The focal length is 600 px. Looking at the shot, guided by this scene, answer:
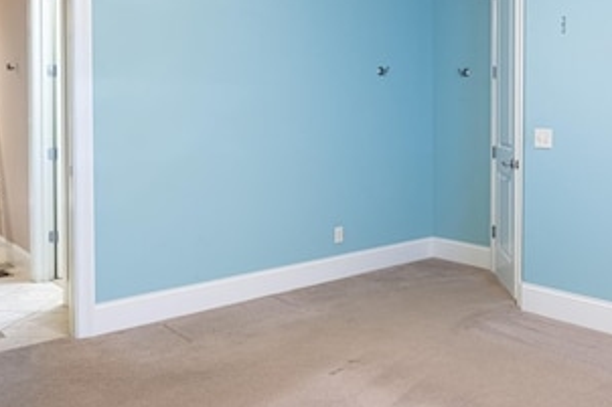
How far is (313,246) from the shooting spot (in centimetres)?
444

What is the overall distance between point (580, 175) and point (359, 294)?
5.51ft

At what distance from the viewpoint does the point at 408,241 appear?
16.3 feet

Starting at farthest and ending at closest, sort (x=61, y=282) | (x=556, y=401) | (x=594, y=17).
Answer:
(x=61, y=282) > (x=594, y=17) > (x=556, y=401)

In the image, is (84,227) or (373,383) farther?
(84,227)

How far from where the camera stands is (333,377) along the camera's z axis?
9.48ft

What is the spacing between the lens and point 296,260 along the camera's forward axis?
4.37m

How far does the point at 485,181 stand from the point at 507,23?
1289 millimetres

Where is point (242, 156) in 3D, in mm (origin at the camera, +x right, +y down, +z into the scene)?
(-392, -320, 4046)

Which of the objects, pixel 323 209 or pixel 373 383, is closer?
pixel 373 383

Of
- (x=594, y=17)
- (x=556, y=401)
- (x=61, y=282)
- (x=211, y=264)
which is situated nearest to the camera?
(x=556, y=401)

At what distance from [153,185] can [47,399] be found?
4.15ft

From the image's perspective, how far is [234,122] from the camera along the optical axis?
398 centimetres

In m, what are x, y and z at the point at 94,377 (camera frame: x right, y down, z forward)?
(-0.93, 0.77, 3.08)

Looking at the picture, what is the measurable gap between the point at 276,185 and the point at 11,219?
8.40ft

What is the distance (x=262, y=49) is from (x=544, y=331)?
2.50m

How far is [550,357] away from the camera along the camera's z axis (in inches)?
116

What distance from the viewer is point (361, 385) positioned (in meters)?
2.78

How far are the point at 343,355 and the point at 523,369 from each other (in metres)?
0.89

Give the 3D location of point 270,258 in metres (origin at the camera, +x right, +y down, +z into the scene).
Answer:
(-0.21, 0.35, 4.24)

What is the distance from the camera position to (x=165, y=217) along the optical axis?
12.4ft

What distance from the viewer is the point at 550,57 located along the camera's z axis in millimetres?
3306

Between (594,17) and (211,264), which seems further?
(211,264)
